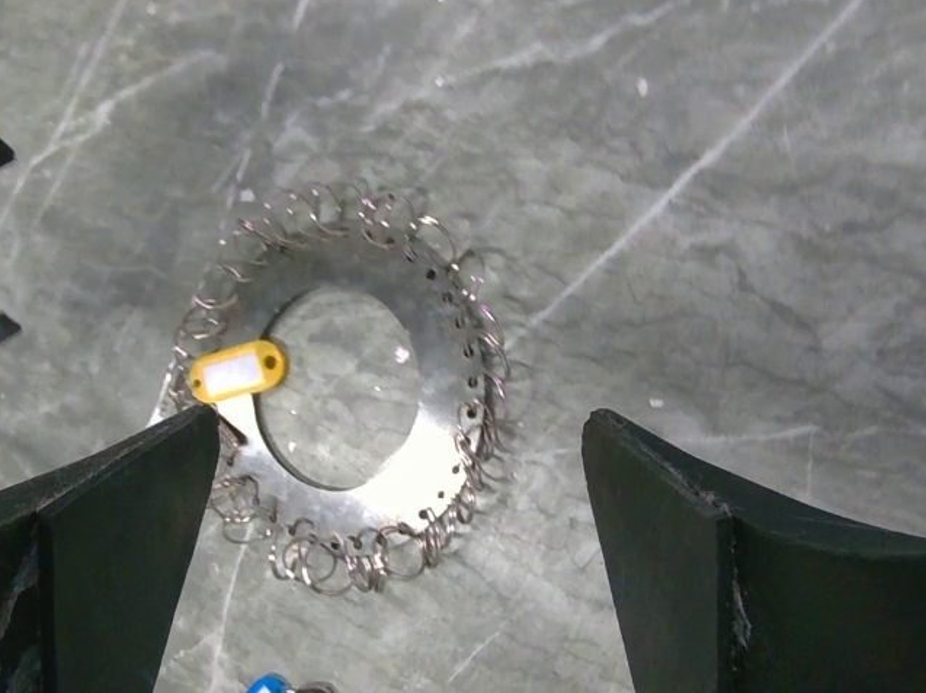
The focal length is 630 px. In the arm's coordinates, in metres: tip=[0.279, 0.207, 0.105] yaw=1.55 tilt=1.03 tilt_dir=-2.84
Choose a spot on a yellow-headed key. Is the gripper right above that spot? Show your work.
Yellow-headed key: pixel (243, 369)
Spot straight below the gripper: (530, 410)
Gap right in the picture ~ -0.128 m
Gap up in the picture ~ 0.017 m
Picture right, in the arm's axes = (cos(yaw), sin(yaw)) = (cos(1.55), sin(1.55)) = (0.021, 1.000)
Picture up, in the arm's axes = (-sin(yaw), cos(yaw)) = (-1.000, 0.021)
Move = gap right * picture right + gap up * picture up = -0.128 * (0.021, 1.000) + 0.017 * (-1.000, 0.021) = (-0.020, -0.128) m
Target = tip + move = (0.279, 0.207) + (-0.020, -0.128) = (0.259, 0.079) m
Length of the move = sqrt((-0.020)**2 + (-0.128)**2) = 0.130 m
Lined up (within 0.02 m)? 0.130 >= 0.02, so no
